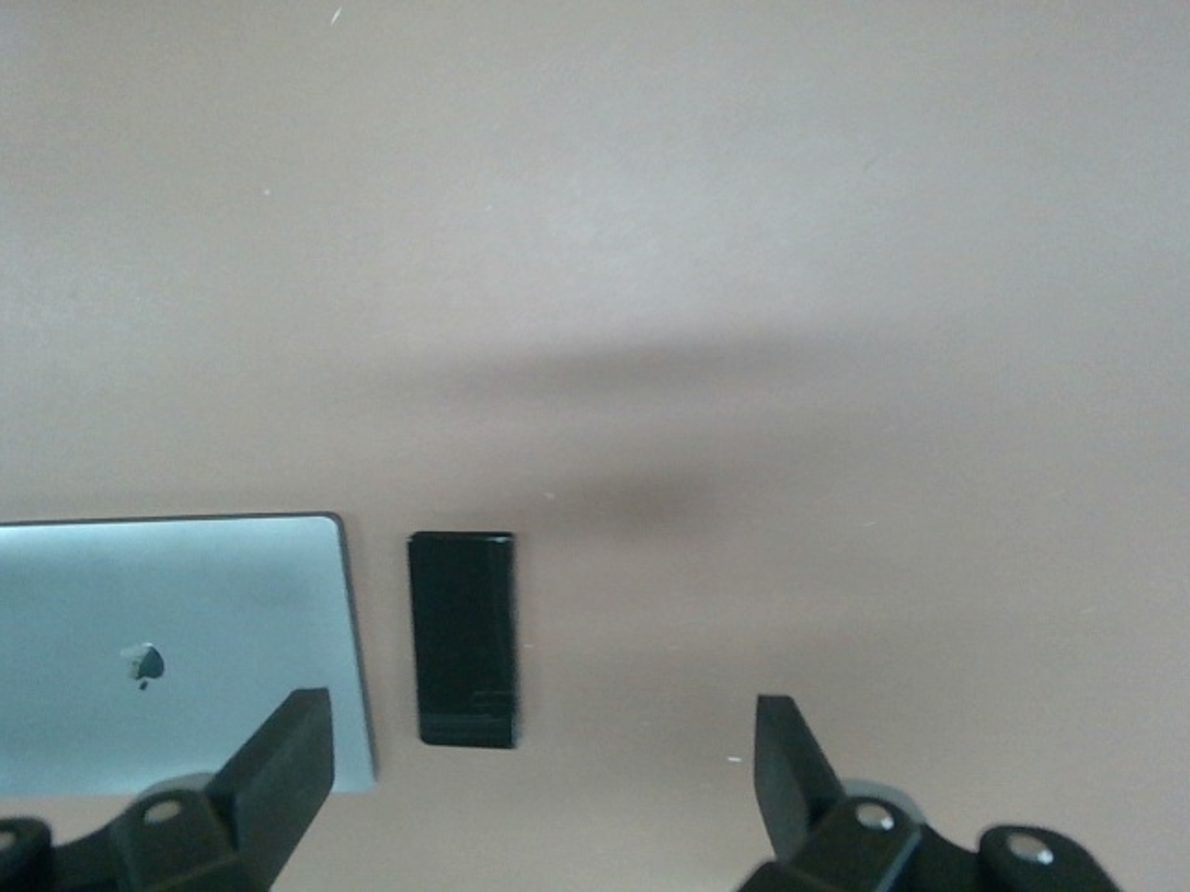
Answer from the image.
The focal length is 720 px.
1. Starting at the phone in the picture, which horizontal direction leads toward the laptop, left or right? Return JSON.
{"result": "left"}
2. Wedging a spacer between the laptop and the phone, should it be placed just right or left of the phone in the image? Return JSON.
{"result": "left"}
